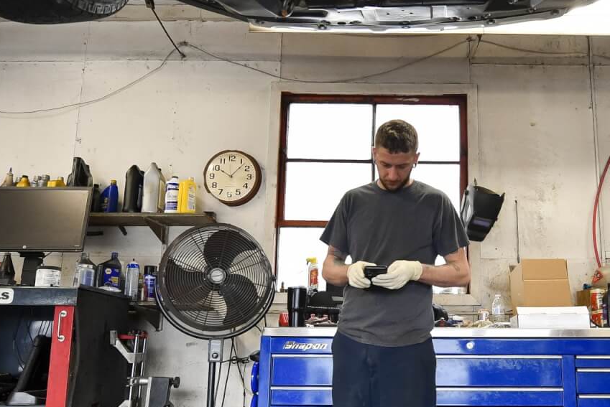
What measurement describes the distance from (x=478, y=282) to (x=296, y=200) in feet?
3.87

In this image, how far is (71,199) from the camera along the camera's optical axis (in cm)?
346

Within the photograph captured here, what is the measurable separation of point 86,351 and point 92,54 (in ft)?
7.23

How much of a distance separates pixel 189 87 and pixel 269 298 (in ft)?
5.99

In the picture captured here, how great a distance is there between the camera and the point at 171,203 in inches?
139

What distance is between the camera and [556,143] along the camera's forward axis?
3460 millimetres

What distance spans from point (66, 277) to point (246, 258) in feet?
5.09

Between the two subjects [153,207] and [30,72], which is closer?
[153,207]

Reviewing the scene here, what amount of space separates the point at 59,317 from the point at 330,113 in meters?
1.99

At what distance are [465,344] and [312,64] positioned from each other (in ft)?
6.96

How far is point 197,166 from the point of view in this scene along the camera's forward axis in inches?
147

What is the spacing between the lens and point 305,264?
345 cm

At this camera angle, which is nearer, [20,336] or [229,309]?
[229,309]

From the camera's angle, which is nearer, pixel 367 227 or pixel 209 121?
pixel 367 227

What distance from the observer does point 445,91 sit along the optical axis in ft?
12.0

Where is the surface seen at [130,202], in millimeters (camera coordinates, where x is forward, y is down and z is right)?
(3480, 14, -911)

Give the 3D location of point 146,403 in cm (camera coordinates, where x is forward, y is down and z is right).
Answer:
(293, 96, -72)

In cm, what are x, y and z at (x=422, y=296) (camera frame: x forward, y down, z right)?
(193, 31, 41)

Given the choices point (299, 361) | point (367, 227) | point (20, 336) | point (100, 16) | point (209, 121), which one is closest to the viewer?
point (100, 16)

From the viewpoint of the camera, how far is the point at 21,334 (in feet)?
10.4

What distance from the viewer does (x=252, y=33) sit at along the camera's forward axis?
3904 mm

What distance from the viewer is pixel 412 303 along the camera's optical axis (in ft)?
6.24

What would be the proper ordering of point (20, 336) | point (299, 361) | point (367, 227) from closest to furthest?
point (367, 227), point (299, 361), point (20, 336)
